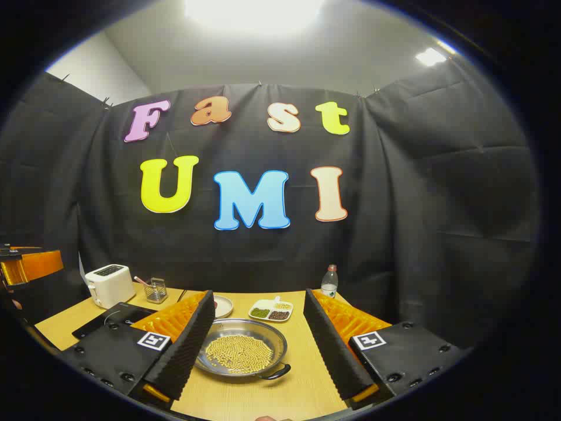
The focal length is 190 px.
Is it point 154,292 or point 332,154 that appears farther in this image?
point 332,154

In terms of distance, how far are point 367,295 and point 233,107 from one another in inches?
55.17

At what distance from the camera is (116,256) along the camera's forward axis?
67.6 cm

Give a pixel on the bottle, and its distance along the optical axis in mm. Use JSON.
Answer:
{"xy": [329, 281], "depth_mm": 637}

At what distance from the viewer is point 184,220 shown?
808 millimetres

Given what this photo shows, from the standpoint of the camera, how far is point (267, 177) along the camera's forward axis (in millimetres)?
891

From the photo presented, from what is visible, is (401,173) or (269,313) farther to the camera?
(401,173)

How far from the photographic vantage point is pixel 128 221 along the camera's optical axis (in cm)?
73.5

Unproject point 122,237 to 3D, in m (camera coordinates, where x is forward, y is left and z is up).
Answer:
(0.712, 0.816, -0.154)

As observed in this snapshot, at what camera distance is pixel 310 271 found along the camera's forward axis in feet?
2.933

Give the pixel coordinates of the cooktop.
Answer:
(110, 318)

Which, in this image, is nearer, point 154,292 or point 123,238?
point 154,292

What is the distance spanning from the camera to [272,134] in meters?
0.913

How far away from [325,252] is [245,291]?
0.457 meters

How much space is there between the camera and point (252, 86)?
3.005ft

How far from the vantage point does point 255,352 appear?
38.9 cm

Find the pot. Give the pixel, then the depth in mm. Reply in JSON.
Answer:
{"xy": [241, 354], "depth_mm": 374}

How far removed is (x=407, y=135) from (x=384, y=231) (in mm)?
604

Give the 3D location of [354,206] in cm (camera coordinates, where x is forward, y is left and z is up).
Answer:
(94.9, -39.6, 2.4)

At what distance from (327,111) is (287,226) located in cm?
82.2
